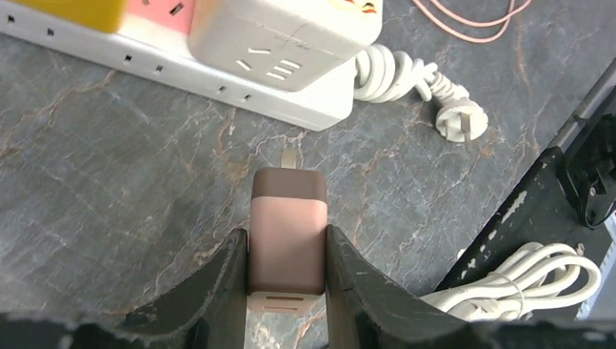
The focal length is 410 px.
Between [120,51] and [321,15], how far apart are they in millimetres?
83

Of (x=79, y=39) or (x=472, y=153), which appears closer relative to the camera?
(x=79, y=39)

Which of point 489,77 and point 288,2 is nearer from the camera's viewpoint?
point 288,2

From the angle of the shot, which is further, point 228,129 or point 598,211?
point 598,211

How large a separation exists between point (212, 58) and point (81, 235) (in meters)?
0.089

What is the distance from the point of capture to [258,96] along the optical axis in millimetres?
192

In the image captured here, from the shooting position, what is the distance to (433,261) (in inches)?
10.65

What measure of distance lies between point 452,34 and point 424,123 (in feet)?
0.281

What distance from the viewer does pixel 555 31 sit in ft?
1.381

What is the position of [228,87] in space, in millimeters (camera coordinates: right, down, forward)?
(-36, -39, 184)

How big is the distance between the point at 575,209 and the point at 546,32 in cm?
17.2

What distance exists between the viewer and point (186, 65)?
171 mm

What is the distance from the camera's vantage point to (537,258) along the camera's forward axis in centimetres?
29.6

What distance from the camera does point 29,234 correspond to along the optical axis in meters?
0.153

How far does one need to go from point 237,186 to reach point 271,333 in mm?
75

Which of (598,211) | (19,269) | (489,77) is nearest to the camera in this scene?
(19,269)

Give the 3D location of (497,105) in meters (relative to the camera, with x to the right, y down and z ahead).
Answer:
(0.154, -0.056, 0.342)

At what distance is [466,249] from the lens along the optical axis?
29.0 centimetres

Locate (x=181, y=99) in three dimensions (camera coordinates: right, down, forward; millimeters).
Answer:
(-61, -36, 197)

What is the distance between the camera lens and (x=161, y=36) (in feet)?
0.542

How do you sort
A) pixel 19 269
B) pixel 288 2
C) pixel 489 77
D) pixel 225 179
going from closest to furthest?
pixel 288 2
pixel 19 269
pixel 225 179
pixel 489 77

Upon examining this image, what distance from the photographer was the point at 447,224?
0.285 m

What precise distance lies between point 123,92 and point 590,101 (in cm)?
45.8
